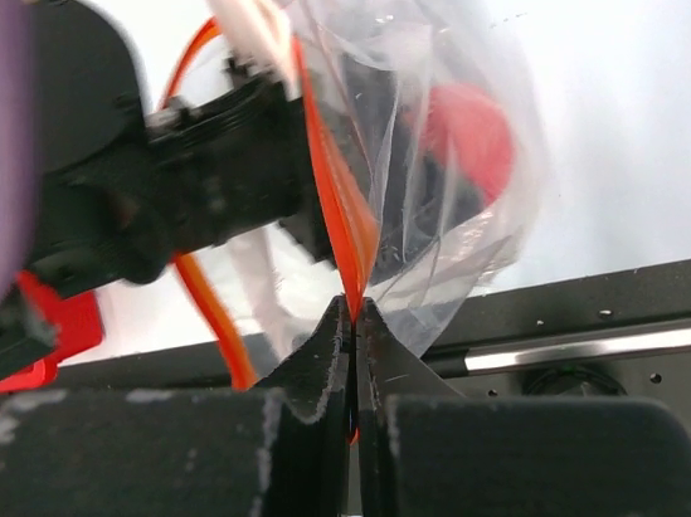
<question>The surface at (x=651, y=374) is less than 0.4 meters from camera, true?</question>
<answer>yes</answer>
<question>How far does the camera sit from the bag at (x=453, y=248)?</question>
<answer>~0.352 meters</answer>
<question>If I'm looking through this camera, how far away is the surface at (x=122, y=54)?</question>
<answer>~0.136 meters</answer>
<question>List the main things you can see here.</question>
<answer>Gripper jaws, clear plastic bag, black robotic device, white surface, dark frame, metal rod</answer>
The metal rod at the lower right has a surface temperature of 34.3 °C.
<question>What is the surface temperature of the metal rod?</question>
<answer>The metal rod's surface temperature is 34.3 °C.</answer>
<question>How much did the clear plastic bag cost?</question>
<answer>The photo doesn't show what the bag cost, so I can't tell.</answer>
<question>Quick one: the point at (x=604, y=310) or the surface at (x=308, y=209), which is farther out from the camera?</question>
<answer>the point at (x=604, y=310)</answer>
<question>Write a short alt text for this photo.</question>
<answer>Dark gripper jaws pinch the edge of a clear plastic bag as a black robotic device reaches in from the left.</answer>
